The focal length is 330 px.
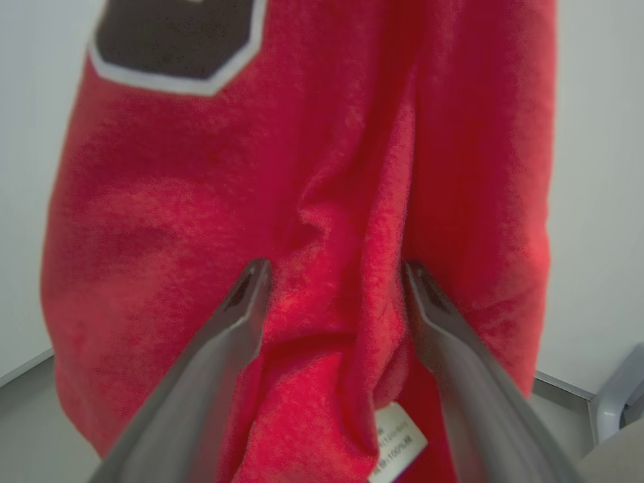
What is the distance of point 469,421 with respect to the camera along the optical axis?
60mm

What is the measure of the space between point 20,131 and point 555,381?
1029 millimetres

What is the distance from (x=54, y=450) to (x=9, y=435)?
0.081m

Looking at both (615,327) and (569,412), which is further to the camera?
(569,412)

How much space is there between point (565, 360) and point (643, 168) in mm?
377

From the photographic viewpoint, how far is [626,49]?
1.424ft

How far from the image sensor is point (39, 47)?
43.9cm

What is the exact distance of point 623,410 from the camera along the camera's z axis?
1.862 feet

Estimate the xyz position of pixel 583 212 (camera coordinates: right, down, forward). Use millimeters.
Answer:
(434, -49, 527)

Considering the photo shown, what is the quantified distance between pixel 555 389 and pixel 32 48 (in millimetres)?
1125

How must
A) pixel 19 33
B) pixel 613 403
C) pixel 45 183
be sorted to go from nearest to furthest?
pixel 19 33
pixel 45 183
pixel 613 403

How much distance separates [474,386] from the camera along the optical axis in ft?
0.212

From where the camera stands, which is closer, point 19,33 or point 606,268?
point 19,33

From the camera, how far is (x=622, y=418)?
0.560 meters

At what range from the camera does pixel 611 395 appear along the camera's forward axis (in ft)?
1.938

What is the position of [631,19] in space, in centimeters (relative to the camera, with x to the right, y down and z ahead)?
(41.1, -29.7, 41.9)

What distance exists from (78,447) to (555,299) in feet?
2.960

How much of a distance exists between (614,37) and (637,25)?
28mm

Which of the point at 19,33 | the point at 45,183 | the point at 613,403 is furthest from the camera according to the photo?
the point at 613,403

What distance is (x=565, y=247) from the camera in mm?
556

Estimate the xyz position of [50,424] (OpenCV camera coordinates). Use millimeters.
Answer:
(-487, 327, 537)

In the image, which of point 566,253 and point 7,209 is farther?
point 566,253

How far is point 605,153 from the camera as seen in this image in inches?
19.23
